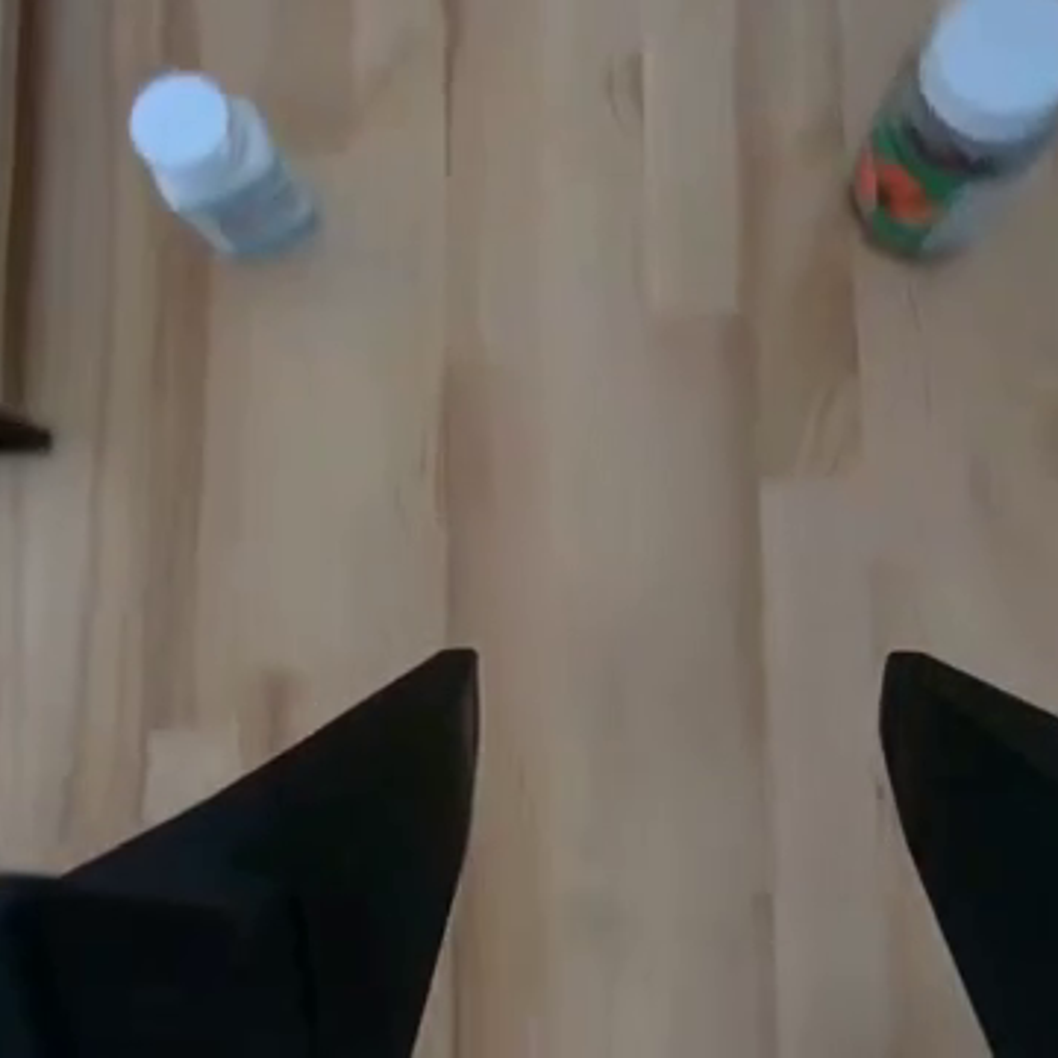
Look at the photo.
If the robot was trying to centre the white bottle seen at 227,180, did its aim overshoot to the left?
no

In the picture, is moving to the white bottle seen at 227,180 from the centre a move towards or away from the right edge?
away from

